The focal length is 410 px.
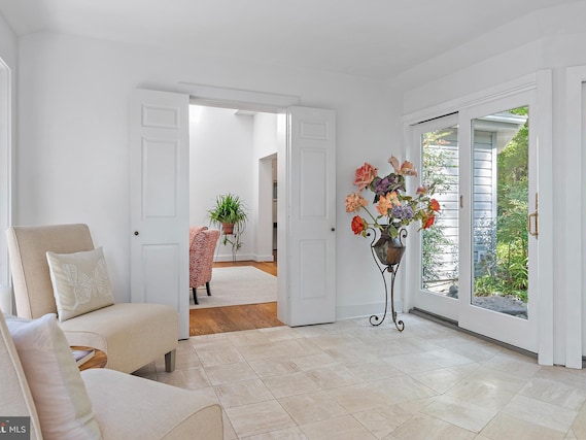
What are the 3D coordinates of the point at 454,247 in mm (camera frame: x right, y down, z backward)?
(1546, 266, -3913)

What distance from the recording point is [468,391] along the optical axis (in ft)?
8.15

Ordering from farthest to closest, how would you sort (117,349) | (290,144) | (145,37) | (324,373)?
(290,144)
(145,37)
(324,373)
(117,349)

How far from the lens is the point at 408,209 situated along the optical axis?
11.7ft

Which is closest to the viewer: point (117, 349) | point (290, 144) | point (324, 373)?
point (117, 349)

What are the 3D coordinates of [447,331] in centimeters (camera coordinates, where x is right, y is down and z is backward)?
(140, 101, -372)

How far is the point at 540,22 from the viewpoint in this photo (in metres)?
2.87

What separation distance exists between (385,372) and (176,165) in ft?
7.57

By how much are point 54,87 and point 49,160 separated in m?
0.57

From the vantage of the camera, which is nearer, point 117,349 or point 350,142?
point 117,349

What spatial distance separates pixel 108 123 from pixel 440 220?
125 inches

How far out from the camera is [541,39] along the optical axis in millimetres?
2947

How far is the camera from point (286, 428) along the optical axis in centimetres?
203

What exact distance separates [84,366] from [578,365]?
3.09 meters

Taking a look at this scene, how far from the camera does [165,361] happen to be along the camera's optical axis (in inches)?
110

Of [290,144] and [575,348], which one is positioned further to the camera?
[290,144]

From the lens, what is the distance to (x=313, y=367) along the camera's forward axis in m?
2.86

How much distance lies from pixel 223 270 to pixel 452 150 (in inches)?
181

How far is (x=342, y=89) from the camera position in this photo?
4.15m

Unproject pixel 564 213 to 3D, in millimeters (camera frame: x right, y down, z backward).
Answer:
(1928, -44, -2911)

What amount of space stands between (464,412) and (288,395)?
0.97 m

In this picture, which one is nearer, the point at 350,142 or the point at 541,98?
the point at 541,98

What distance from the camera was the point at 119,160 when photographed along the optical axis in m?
3.35
